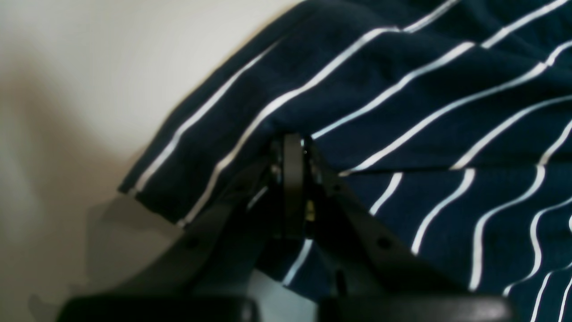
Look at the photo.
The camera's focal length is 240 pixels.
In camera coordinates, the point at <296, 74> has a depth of 13 centimetres.
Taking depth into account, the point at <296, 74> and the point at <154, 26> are 7 centimetres apart.
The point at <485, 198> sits 15 centimetres from the camera.
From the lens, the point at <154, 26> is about 11 centimetres away.
